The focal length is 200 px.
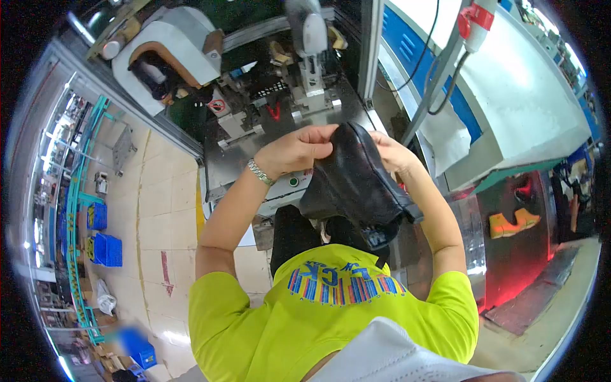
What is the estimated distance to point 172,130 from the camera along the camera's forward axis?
536 millimetres

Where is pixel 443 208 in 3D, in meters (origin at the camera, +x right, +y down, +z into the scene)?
(0.264, 0.029, 0.314)

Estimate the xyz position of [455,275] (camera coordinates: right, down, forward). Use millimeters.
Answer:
(264, 146, 255)

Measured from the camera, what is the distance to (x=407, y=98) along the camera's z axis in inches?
30.72

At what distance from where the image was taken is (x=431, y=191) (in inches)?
12.66

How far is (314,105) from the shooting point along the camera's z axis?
615 millimetres

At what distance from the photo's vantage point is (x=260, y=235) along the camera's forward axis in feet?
4.440

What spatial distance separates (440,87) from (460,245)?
1.635 feet

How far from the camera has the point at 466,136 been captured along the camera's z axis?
451 mm

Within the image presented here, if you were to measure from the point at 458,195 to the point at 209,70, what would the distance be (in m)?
0.935

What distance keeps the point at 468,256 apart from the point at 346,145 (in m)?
0.811

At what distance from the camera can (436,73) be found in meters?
0.486

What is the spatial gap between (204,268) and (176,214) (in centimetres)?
180.6

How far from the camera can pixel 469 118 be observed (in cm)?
43.5

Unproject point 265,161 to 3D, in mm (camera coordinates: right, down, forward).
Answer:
(-66, -50, 294)

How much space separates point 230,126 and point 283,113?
0.198 metres

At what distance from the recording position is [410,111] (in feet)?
2.524
